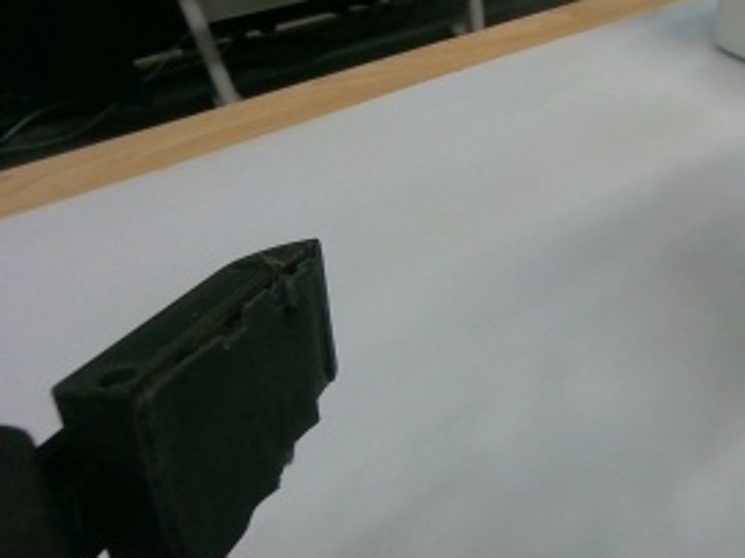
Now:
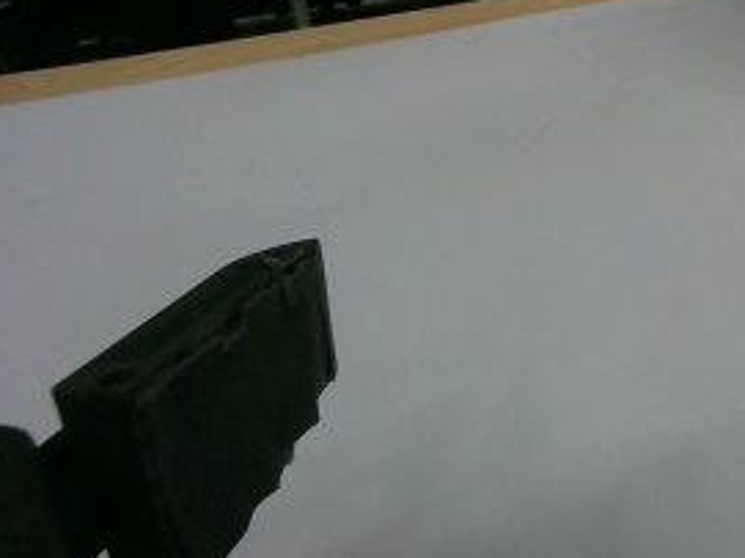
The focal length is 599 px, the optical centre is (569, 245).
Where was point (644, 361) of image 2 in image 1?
[527, 518]
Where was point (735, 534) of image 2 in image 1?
out of view
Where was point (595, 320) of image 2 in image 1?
[476, 472]
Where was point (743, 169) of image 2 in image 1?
[634, 254]
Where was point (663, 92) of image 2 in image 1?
[554, 165]
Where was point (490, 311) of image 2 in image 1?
[366, 478]
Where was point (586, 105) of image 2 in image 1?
[474, 193]
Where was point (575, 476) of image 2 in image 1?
out of view
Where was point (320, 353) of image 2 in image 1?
on the gripper
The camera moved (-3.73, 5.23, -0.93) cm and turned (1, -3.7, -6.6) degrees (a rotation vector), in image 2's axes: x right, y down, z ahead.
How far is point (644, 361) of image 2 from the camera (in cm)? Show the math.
Match in image 1: (527, 518)
Lens distortion: small
Without the rotation = (527, 518) rotated by (-1, 3.7, 6.6) degrees = (534, 525)
Disparity in y = 525 - 361 = 164 px
Pixels from centre = 525 - 245 = 280 px
Depth = (focal length · move down - pixels from centre · move ahead) / disparity = (599 · 5.23 - 280 · (-0.93)) / 164 = (3132.77 - (-260.4)) / 164 = 3393.17 / 164 = 20.7 cm
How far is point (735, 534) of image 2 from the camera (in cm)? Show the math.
Match in image 1: out of view, so can't triangulate
Estimated depth ≈ 16.1 cm
